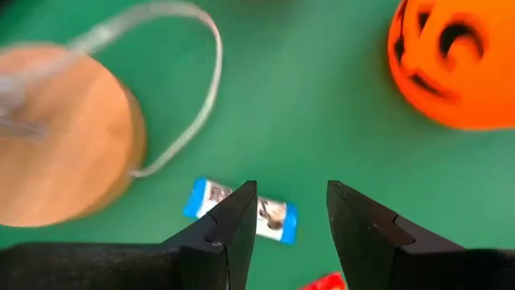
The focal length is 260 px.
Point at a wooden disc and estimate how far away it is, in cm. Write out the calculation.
Location: (65, 169)
Edges: (72, 66), (72, 218)
Size in the image = 218 − 66 = 152 px
Physical size ≈ 11.3 cm
Depth = focal length × physical size / size in the image = 260 × 11.3 / 152 = 19.3 cm
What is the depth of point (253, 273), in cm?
22.3
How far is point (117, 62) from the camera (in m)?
0.234
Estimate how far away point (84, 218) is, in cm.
21.5
